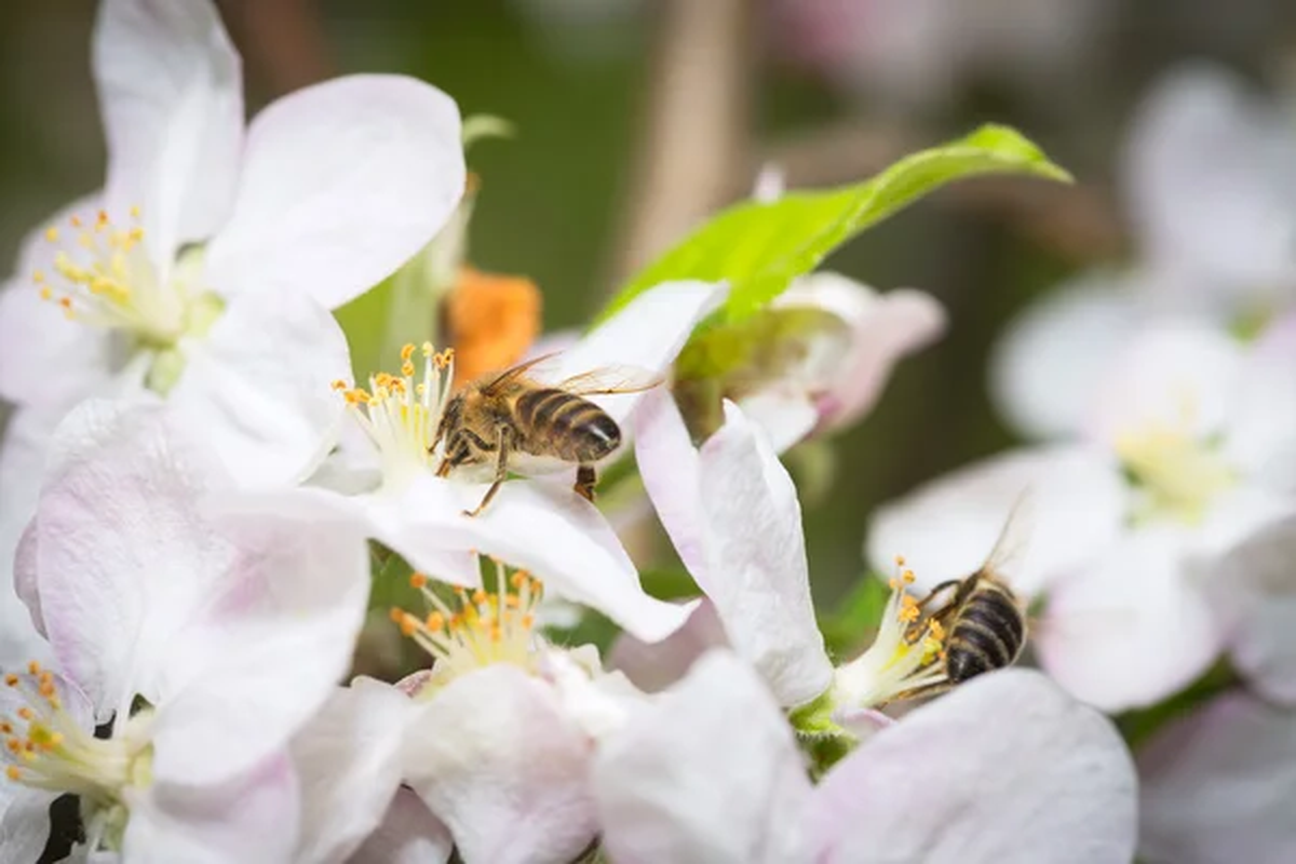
Q: Depth of the apple blossom at (519, 508) from the viewer in inches?
A: 5.9 inches
Q: Guess how far the white petal at (761, 562) is from the lens. [inches]
A: 5.6 inches
Q: depth of the honey bee at (534, 424)
[inches]
A: 6.1 inches
Q: Tell which is farther away: the point at (286, 623) or the green leaf.
A: the green leaf
Q: What depth would a depth sensor at the camera report for the point at (778, 517) in inches?
A: 5.7 inches
Q: Let me know the depth of the pink-tinged petal at (122, 549). [inches]
A: 5.8 inches
